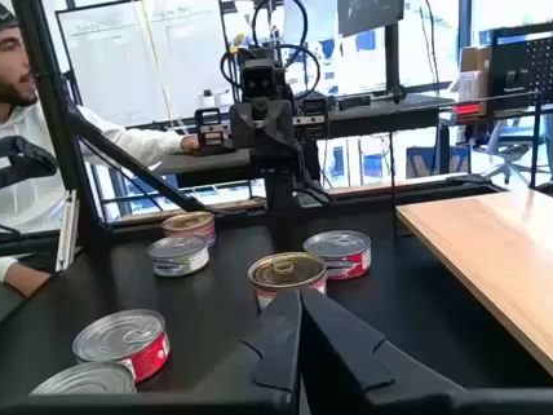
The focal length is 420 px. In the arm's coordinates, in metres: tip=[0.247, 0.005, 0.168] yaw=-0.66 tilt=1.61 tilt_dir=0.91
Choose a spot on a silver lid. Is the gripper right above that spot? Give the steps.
Silver lid: at (93, 376)
Where the gripper would land: below the image
Error right in the image ≈ -0.170 m
Error up in the image ≈ 0.192 m
Image right, in the arm's axes = (cos(yaw), sin(yaw)) = (cos(-0.66), sin(-0.66)) = (0.790, -0.613)
Image up, in the arm's axes = (-sin(yaw), cos(yaw)) = (0.613, 0.790)
Move = error right × image right + error up × image up = -0.170 × (0.790, -0.613) + 0.192 × (0.613, 0.790) = (-0.017, 0.256) m
Target = tip + move = (0.247, 0.005) + (-0.017, 0.256) = (0.230, 0.261) m
Length of the move = √((-0.017)² + 0.256²) = 0.257 m
Lined up (within 0.02 m)? 0.257 ≥ 0.02, so no
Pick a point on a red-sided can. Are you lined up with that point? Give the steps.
Red-sided can: at (340, 247)
Where the gripper would land: below the image
Error right in the image ≈ 0.070 m
Error up in the image ≈ 0.405 m
Image right, in the arm's axes = (cos(yaw), sin(yaw)) = (cos(-0.66), sin(-0.66)) = (0.790, -0.613)
Image up, in the arm's axes = (-sin(yaw), cos(yaw)) = (0.613, 0.790)
Move = error right × image right + error up × image up = 0.070 × (0.790, -0.613) + 0.405 × (0.613, 0.790) = (0.304, 0.277) m
Target = tip + move = (0.247, 0.005) + (0.304, 0.277) = (0.551, 0.282) m
Length of the move = √(0.304² + 0.277²) = 0.411 m
Lined up (within 0.02 m)? 0.411 ≥ 0.02, so no
